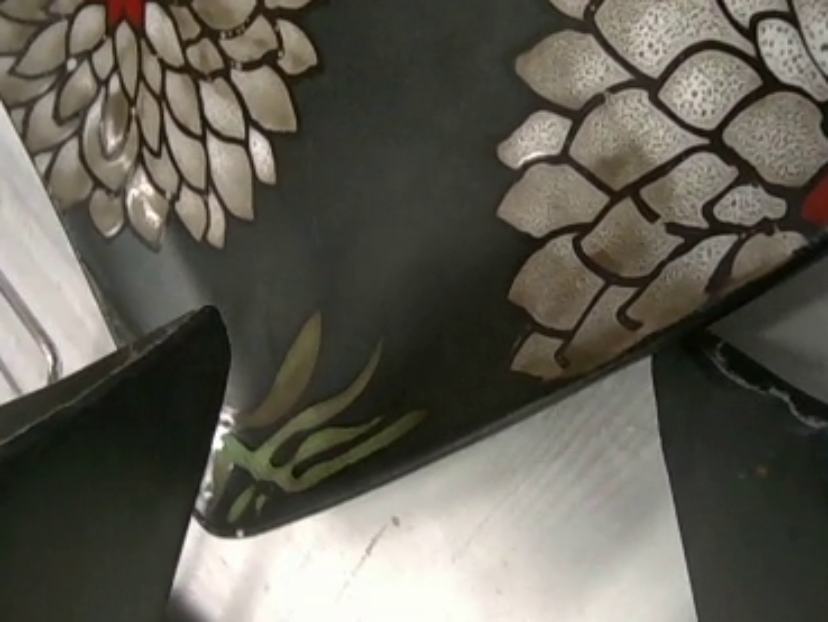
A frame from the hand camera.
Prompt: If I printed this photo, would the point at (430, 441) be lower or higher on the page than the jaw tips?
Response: lower

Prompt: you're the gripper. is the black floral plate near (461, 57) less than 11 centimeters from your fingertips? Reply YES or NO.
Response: YES

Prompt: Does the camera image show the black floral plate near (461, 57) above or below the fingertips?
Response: above

